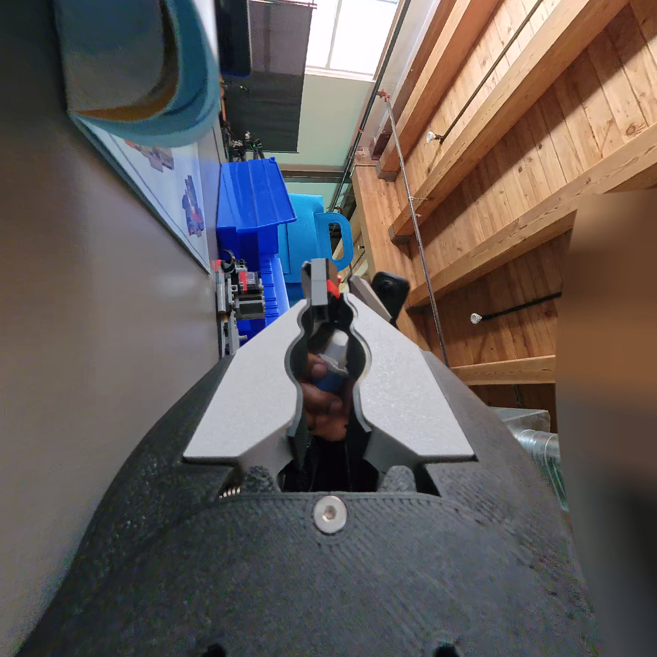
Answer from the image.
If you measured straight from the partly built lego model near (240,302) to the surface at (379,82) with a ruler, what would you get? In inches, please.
181.8 inches

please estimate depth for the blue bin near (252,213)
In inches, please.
14.7 inches

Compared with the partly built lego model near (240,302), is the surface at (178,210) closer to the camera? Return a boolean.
true

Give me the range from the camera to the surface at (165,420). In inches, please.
2.8 inches

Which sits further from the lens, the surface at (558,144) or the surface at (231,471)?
the surface at (558,144)

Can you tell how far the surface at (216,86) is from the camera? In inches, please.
2.6 inches

